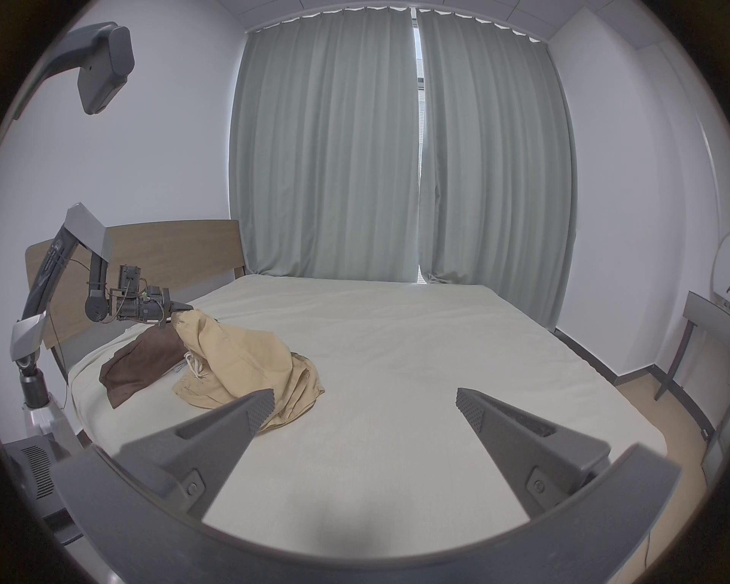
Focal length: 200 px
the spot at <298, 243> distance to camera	142.8 cm
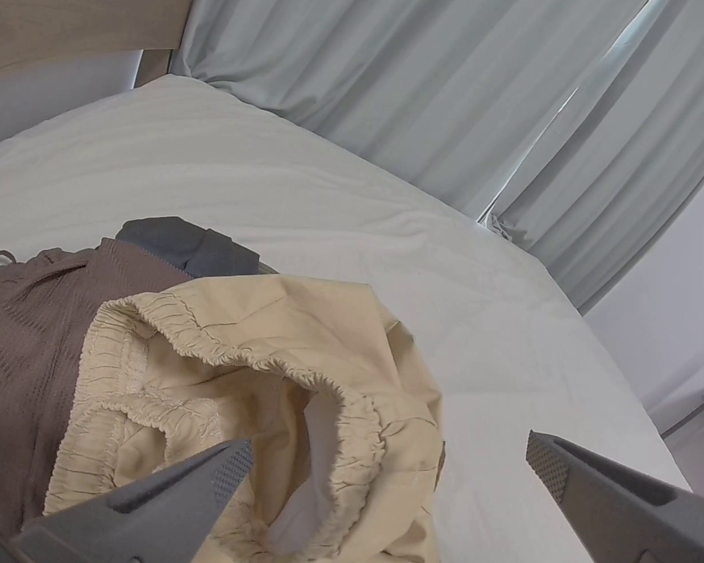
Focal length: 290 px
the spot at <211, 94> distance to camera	79.9 cm
